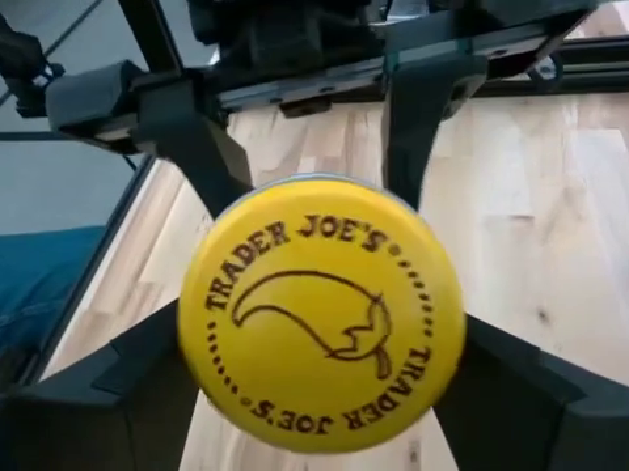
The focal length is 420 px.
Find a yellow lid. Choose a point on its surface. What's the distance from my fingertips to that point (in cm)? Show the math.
Where the fingertips would meet: at (313, 311), depth ~ 10.9 cm
Yellow lid: at (324, 318), depth ~ 7.0 cm
Forward = object depth - fingertip depth = 7.0 - 10.9 = -3.9 cm
Right of the fingertips ~ -0.2 cm
Down from the fingertips ~ -0.5 cm
Distance = sqrt(forward**2 + right**2 + down**2) = sqrt((-3.9)**2 + (-0.2)**2 + (-0.5)**2) = 3.9 cm
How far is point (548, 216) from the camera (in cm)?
36.7
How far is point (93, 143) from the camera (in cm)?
17.4
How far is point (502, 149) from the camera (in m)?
0.42
